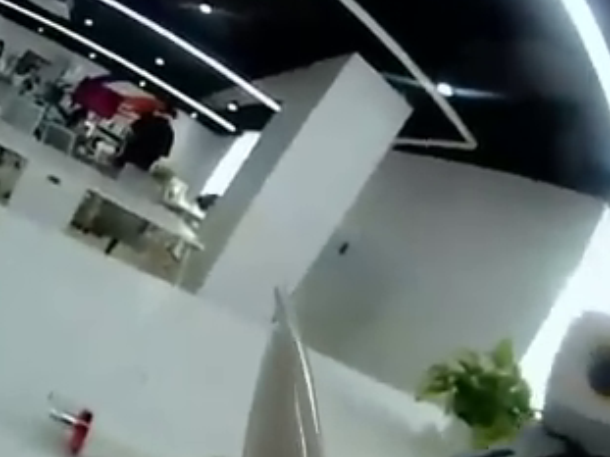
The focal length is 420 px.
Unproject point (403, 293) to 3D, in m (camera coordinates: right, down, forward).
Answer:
(0.779, 0.495, 3.191)

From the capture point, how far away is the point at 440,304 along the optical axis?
2.901m

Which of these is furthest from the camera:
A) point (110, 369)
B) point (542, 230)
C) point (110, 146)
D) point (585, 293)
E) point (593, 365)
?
point (110, 146)

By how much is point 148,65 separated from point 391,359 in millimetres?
4874

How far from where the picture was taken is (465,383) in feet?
3.376

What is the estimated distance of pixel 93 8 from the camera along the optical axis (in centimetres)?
432.7

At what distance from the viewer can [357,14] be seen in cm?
252.4

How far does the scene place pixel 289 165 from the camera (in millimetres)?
2896

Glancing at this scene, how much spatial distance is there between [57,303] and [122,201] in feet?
6.482

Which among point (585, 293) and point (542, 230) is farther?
point (542, 230)

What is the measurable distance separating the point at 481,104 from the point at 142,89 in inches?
172.81

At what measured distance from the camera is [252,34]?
3804 millimetres

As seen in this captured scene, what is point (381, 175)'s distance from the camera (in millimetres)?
4106

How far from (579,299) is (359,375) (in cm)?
174.5

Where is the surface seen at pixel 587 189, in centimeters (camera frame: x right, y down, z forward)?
(204.8, -39.8, 252.3)

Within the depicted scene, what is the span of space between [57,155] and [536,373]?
3.592 metres

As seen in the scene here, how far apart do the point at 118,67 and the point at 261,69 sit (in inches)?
87.87

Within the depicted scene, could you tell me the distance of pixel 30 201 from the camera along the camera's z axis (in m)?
1.952

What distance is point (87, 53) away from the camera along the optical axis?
4822 mm

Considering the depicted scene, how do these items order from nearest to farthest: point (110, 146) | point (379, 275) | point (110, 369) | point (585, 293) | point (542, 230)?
1. point (110, 369)
2. point (585, 293)
3. point (542, 230)
4. point (379, 275)
5. point (110, 146)

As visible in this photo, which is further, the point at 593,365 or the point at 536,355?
the point at 536,355

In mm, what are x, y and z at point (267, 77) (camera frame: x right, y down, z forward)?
(-394, -1725, 4464)

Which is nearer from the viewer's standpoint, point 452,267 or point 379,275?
point 452,267
